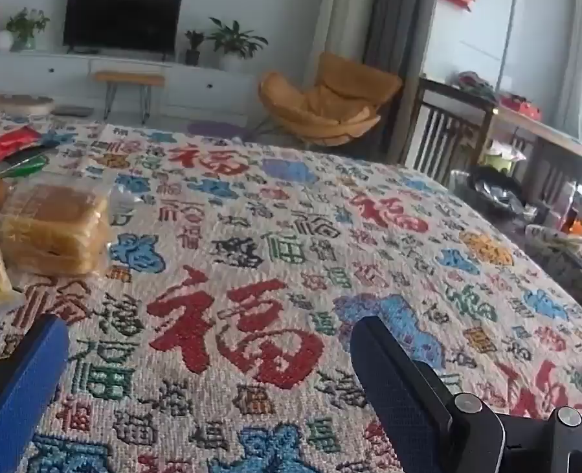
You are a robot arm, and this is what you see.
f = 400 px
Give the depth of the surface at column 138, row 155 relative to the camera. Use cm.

~51.7 centimetres

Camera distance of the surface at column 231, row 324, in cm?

~27.8 centimetres

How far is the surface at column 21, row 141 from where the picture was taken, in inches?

~16.2 inches

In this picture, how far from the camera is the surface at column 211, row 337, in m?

~0.261 metres

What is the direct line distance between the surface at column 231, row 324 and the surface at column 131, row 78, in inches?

~101.1 inches

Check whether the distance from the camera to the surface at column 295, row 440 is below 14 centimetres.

no

